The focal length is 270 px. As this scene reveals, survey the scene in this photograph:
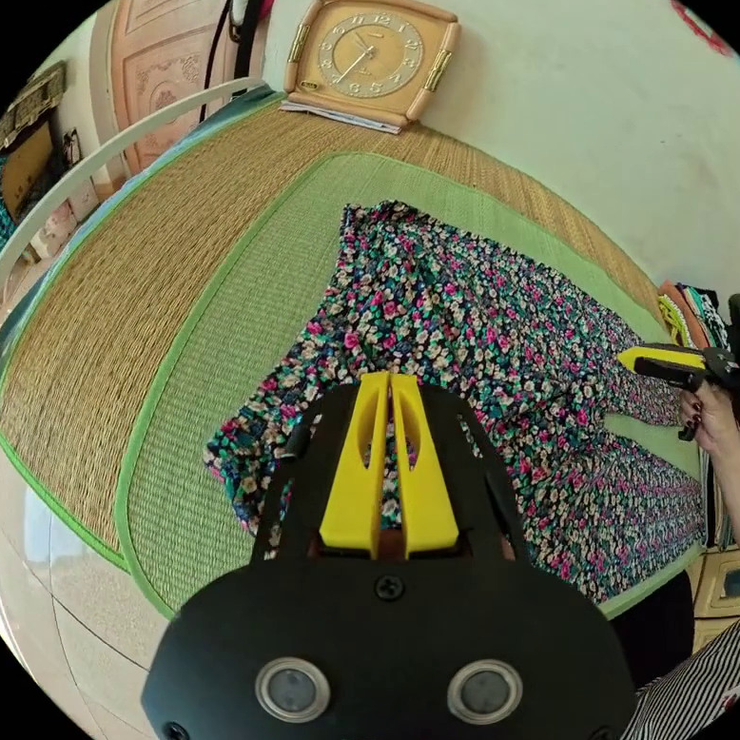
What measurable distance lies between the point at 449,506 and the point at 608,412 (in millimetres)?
444

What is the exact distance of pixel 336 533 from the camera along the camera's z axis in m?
0.061

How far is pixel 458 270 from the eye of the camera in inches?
13.69

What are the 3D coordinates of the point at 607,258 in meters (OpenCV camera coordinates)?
(0.685, -0.345, 0.558)

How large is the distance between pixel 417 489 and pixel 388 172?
54.0cm

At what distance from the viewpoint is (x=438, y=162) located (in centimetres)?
50.1

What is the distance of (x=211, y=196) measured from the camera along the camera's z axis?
33.1cm

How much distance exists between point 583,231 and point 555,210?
0.366 ft

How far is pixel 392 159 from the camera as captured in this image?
17.97 inches

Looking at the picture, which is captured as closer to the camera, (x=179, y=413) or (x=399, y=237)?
(x=179, y=413)

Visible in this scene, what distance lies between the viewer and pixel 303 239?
1.050 feet

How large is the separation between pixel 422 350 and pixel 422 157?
1.682 ft

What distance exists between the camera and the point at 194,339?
24.2 cm

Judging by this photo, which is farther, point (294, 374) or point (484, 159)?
point (484, 159)

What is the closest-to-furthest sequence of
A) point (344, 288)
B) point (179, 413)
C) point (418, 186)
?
point (179, 413)
point (344, 288)
point (418, 186)

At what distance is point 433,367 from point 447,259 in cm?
17.7

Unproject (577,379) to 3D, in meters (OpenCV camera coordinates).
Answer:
(0.290, 0.010, 0.307)

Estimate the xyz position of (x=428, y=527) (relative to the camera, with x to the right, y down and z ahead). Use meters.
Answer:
(0.015, 0.041, 0.062)

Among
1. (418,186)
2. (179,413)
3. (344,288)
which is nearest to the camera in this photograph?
(179,413)

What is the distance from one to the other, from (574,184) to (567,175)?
0.043m

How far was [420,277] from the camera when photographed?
0.315 metres

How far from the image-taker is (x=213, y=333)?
0.816 feet

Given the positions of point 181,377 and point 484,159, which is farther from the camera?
point 484,159
